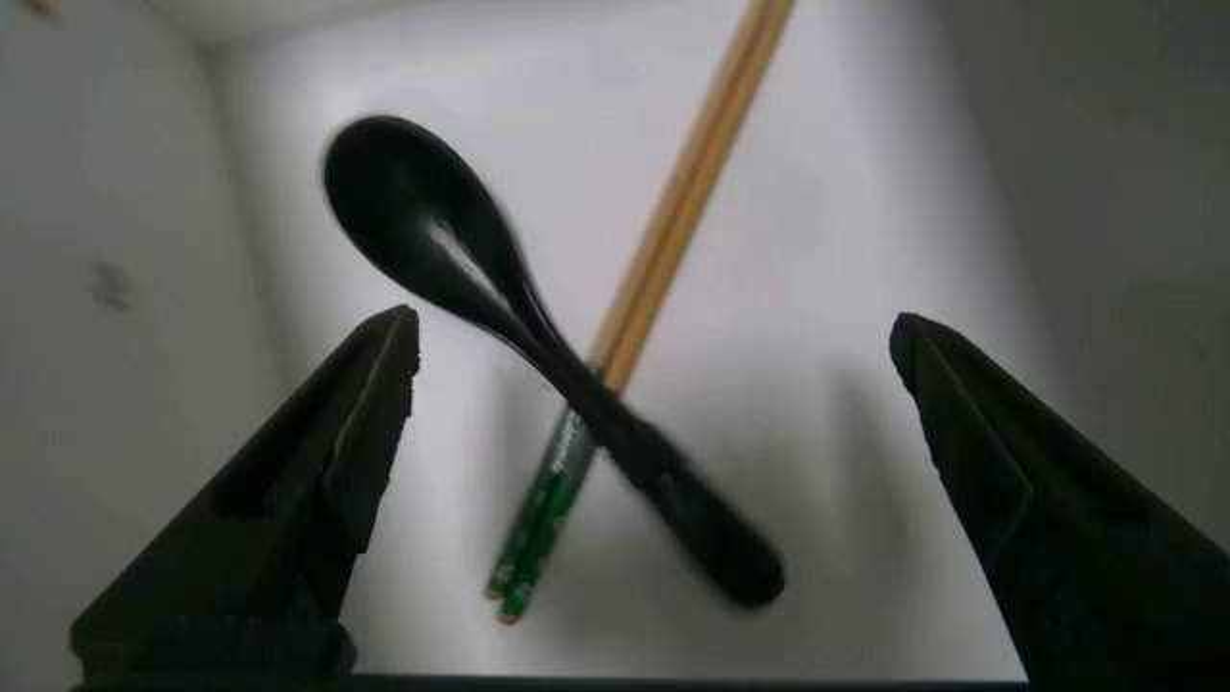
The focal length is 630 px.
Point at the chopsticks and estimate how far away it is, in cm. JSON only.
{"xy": [704, 183], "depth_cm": 19.6}
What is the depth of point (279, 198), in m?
0.19
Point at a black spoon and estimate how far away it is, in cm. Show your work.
Pixel: (539, 356)
Endpoints: (339, 133), (784, 577)
Apparent size = √((784 − 339)² + (577 − 133)²) = 629 px
Physical size ≈ 18.0 cm
Depth = focal length × physical size ÷ apparent size = 630 × 18.0 ÷ 629 = 18.0 cm
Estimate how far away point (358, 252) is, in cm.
19.3
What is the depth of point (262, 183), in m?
0.19
